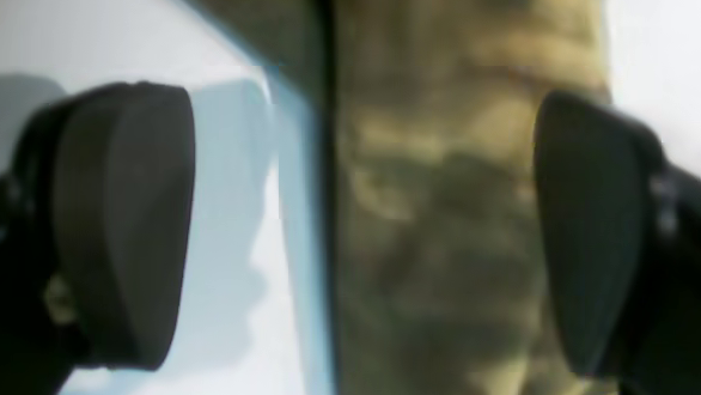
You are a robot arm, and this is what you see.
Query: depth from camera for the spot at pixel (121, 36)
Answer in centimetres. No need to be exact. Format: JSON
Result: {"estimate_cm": 18}
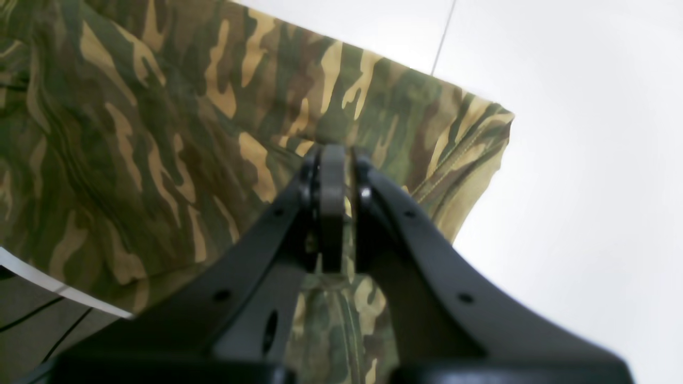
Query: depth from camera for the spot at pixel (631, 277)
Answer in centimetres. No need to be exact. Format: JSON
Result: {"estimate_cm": 22}
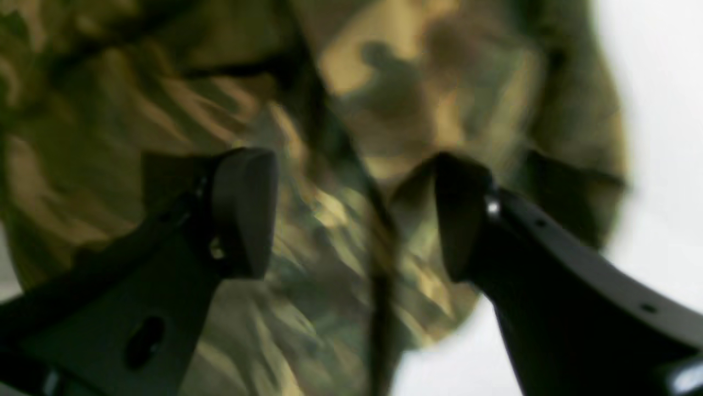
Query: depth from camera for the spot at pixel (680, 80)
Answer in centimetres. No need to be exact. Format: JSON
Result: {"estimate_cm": 22}
